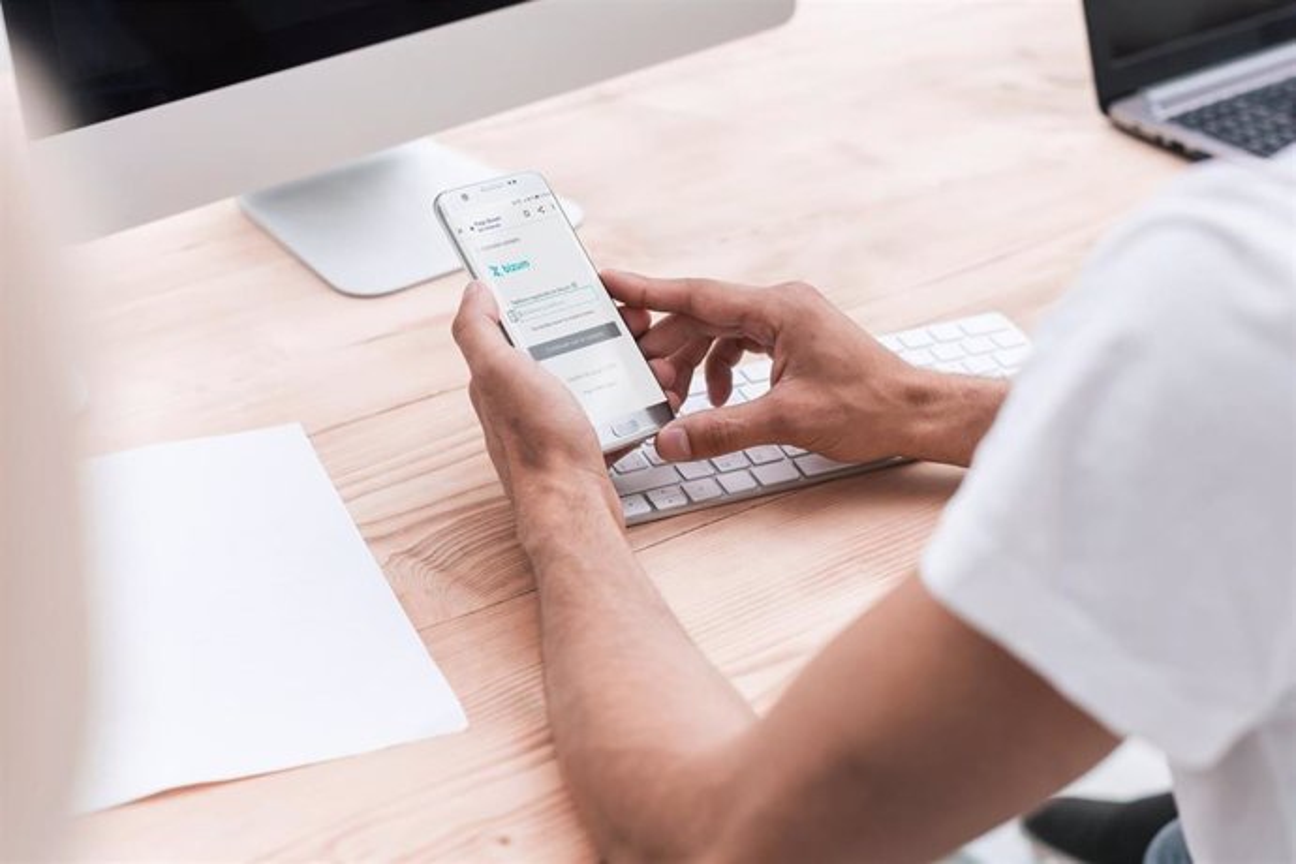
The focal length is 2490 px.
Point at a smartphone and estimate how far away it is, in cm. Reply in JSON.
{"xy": [555, 301], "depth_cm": 126.0}
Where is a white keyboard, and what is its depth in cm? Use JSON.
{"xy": [795, 462], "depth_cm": 127.3}
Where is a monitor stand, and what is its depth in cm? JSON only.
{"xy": [370, 218], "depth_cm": 152.0}
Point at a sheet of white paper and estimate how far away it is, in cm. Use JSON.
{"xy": [237, 622], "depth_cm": 116.0}
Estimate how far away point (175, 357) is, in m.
1.396
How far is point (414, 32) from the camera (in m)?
1.433
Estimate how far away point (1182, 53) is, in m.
1.661
